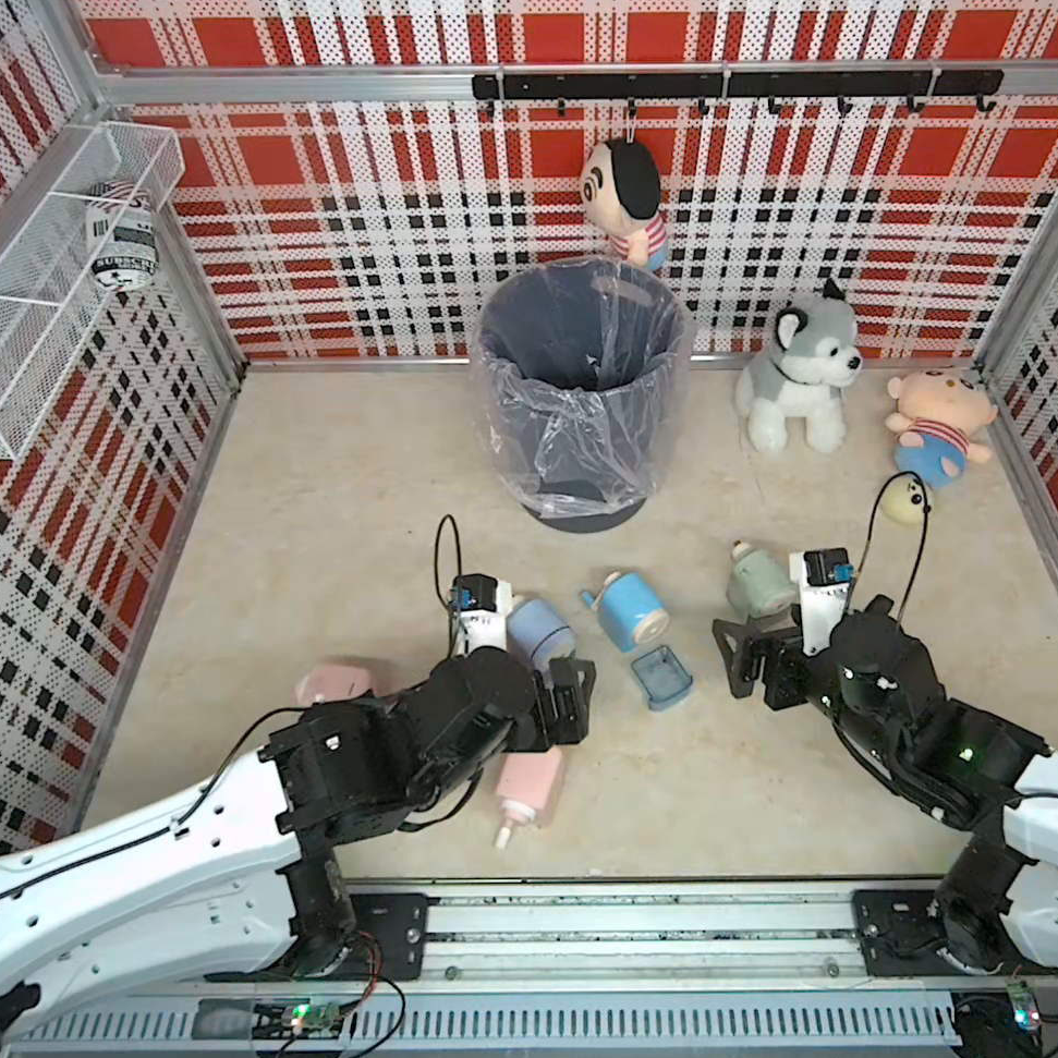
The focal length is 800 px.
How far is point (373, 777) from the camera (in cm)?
51.4
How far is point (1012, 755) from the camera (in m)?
0.574
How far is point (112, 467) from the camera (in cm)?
97.5
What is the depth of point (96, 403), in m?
0.940
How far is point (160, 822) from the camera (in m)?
0.471
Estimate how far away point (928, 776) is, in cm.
59.0
